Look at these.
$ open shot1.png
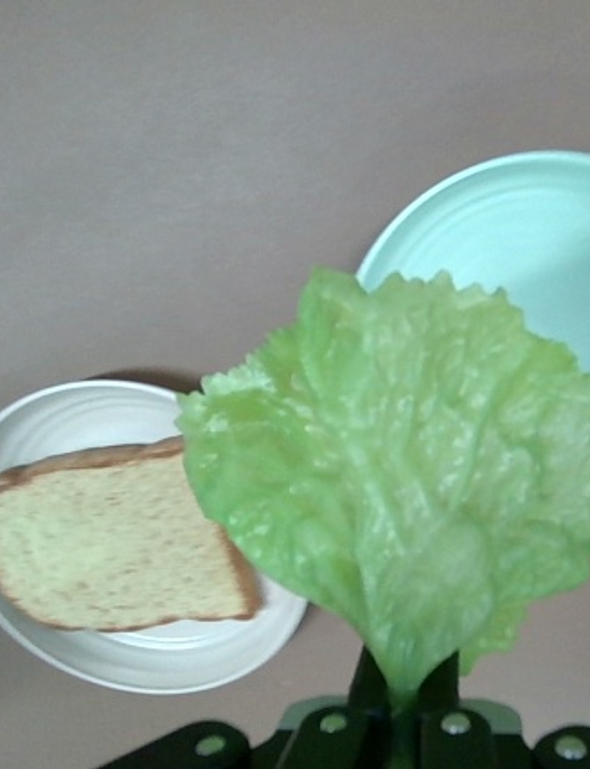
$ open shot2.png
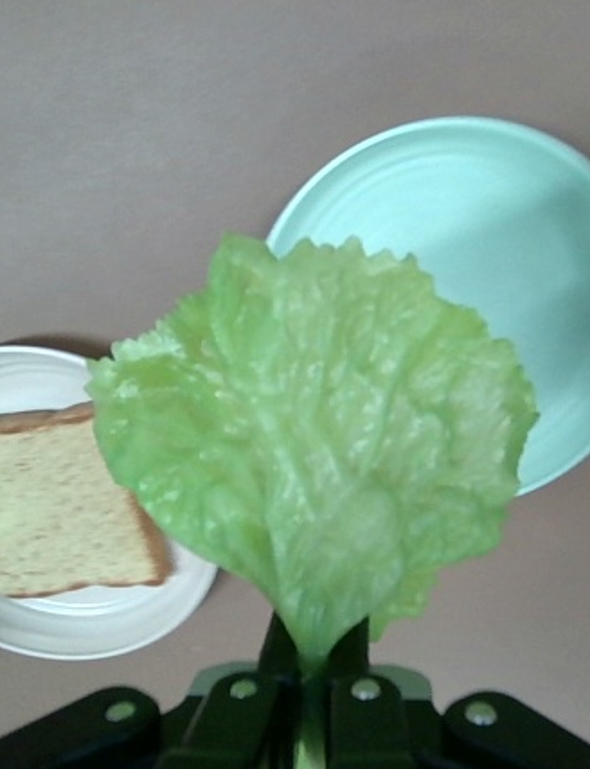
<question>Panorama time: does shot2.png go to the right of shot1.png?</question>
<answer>yes</answer>
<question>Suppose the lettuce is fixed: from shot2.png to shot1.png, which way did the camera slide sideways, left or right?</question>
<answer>left</answer>
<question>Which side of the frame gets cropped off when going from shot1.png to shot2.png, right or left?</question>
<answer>left</answer>
